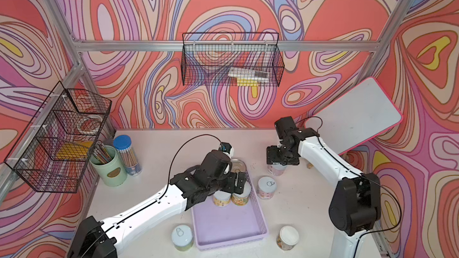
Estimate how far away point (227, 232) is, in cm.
90.4
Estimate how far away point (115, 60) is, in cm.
96.9
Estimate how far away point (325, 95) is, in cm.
111.3
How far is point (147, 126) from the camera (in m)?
1.249
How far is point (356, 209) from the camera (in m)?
0.518
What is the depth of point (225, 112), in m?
1.191
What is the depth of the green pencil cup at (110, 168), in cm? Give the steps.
Edges: (98, 175), (121, 160)
Actual size: about 11.1 cm
Apparent size = sqrt((121 - 98)^2 + (175 - 160)^2) = 27 px
Focal length: about 230 px
Distance = focal length * actual size / apparent size = 230 * 11.1 / 27 = 94.6 cm
